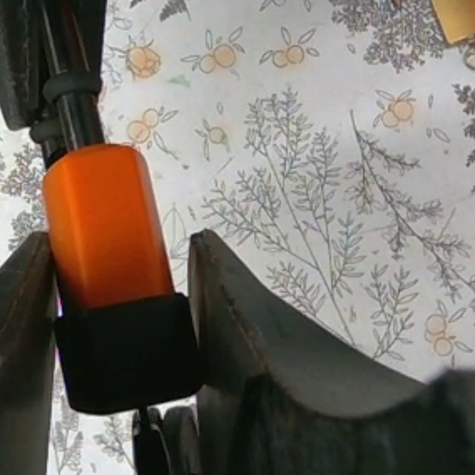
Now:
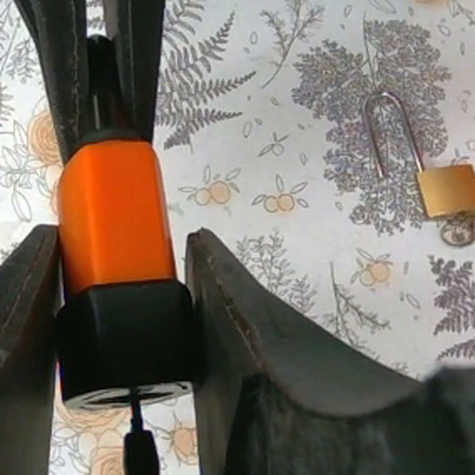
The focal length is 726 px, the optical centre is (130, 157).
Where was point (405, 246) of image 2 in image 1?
[427, 79]
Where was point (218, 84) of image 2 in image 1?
out of view
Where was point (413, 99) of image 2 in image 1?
out of view
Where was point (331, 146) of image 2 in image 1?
out of view
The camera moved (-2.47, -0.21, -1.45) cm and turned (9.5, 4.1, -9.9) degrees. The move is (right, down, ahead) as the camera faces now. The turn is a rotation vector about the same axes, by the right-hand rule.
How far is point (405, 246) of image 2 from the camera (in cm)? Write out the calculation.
In image 1: (427, 79)
Lens distortion: small
Corrected for the turn = (427, 79) rotated by (-9.5, -4.1, 9.9) degrees = (367, 246)
Shift in x = 367 - 405 = -38 px
Pixels from centre = 367 - 130 = 237 px
Depth = (focal length × move right - pixels from centre × move ahead) / shift = (726 × (-2.47) - 237 × (-1.45)) / (-38) = (-1793.22 - (-343.65)) / (-38) = -1449.57 / (-38) = 38.1 cm
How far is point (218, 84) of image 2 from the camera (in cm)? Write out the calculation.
In image 1: out of view, so can't triangulate
Depth ≈ 43.0 cm
